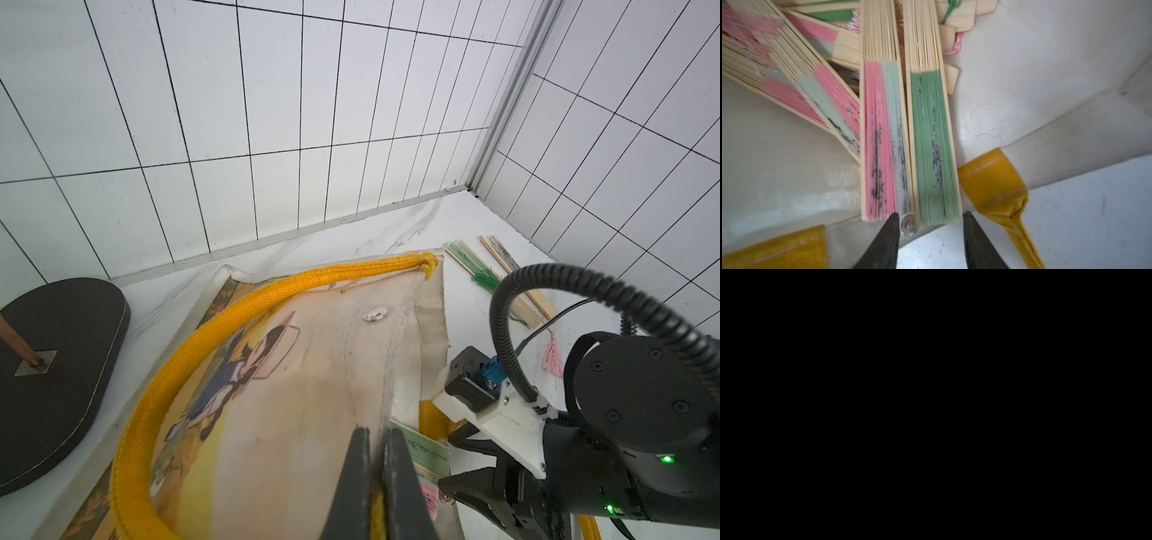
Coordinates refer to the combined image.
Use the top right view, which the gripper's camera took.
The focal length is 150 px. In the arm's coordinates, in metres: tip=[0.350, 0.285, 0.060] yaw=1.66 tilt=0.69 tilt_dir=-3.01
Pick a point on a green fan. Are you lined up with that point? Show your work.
Green fan: at (935, 149)
Spot straight below the gripper: (933, 218)
Offset right in the picture ≈ 0.001 m
Offset up in the picture ≈ 0.043 m
Picture right, in the arm's axes = (cos(yaw), sin(yaw)) = (cos(1.66), sin(1.66)) = (-0.089, 0.996)
Picture up, in the arm's axes = (-sin(yaw), cos(yaw)) = (-0.996, -0.089)
Move = offset right · picture right + offset up · picture up = 0.001 · (-0.089, 0.996) + 0.043 · (-0.996, -0.089) = (-0.043, -0.003) m
Target = tip + move = (0.350, 0.285) + (-0.043, -0.003) = (0.307, 0.282) m
Distance to move = √((-0.043)² + (-0.003)²) = 0.043 m
Lined up (within 0.02 m)? 0.043 ≥ 0.02, so no
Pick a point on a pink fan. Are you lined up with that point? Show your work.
Pink fan: at (882, 139)
Spot straight below the gripper: (933, 218)
Offset right in the picture ≈ -0.036 m
Offset up in the picture ≈ 0.048 m
Picture right, in the arm's axes = (cos(yaw), sin(yaw)) = (cos(1.66), sin(1.66)) = (-0.089, 0.996)
Picture up, in the arm's axes = (-sin(yaw), cos(yaw)) = (-0.996, -0.089)
Move = offset right · picture right + offset up · picture up = -0.036 · (-0.089, 0.996) + 0.048 · (-0.996, -0.089) = (-0.045, -0.040) m
Target = tip + move = (0.350, 0.285) + (-0.045, -0.040) = (0.305, 0.245) m
Distance to move = √((-0.045)² + (-0.040)²) = 0.060 m
Lined up (within 0.02 m)? 0.060 ≥ 0.02, so no
